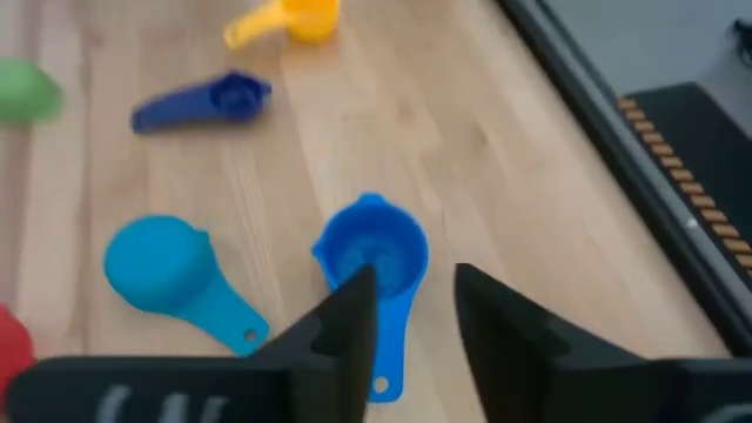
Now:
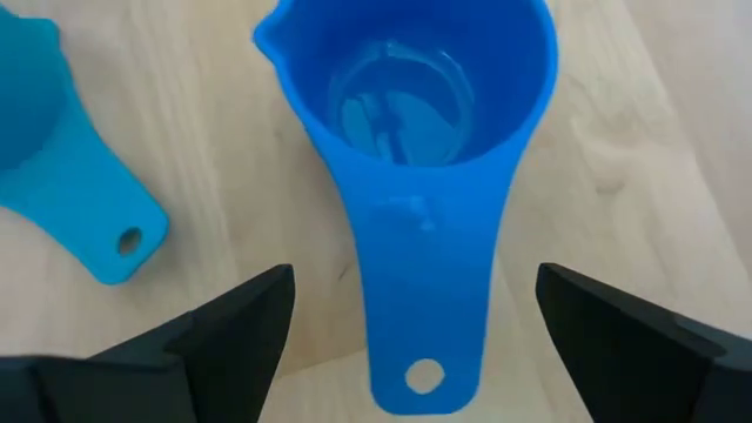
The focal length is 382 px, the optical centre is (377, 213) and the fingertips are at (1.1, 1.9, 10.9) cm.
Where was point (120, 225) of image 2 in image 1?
[244, 327]
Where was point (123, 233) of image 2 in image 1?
[246, 331]
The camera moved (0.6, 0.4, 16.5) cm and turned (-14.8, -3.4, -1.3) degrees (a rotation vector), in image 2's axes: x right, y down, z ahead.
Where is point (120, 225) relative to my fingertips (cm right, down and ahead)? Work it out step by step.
Same point in image 1: (244, 327)
Lens distortion: small
Corrected for the turn = (244, 327) rotated by (14.8, 3.4, 1.3) degrees = (272, 221)
Parallax in x = 272 - 120 = 152 px
Pixels from centre = 272 - 377 = -105 px
Depth = (focal length * move right - pixels from centre * move ahead) / parallax = (382 * 0.6 - (-105) * 16.5) / 152 = (229.2 - (-1732.5)) / 152 = 1961.7 / 152 = 12.9 cm
Right of the camera = (x - centre x) * depth / focal length = (120 - 377) * 12.9 / 382 = -8.7 cm
Down from the camera = (y - centre y) * depth / focal length = (225 - 213) * 12.9 / 382 = 0.4 cm
From the fingertips = (right, down, depth) - fingertips = (-8.7, 0.4, 12.9) - (1.1, 1.9, 10.9) = (-9.8, -1.5, 2.0) cm
Between the fingers? no
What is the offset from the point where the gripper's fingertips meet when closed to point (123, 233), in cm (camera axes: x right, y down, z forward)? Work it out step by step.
Same point in image 1: (246, 331)
Lens distortion: small
Corrected for the turn = (246, 331) rotated by (14.8, 3.4, 1.3) degrees = (275, 225)
Parallax in x = 275 - 123 = 152 px
Pixels from centre = 275 - 377 = -102 px
Depth = (focal length * move right - pixels from centre * move ahead) / parallax = (382 * 0.6 - (-102) * 16.5) / 152 = (229.2 - (-1683)) / 152 = 1912.2 / 152 = 12.6 cm
Right of the camera = (x - centre x) * depth / focal length = (123 - 377) * 12.6 / 382 = -8.4 cm
Down from the camera = (y - centre y) * depth / focal length = (233 - 213) * 12.6 / 382 = 0.7 cm
From the fingertips = (right, down, depth) - fingertips = (-8.4, 0.7, 12.6) - (1.1, 1.9, 10.9) = (-9.5, -1.2, 1.7) cm
Between the fingers? no
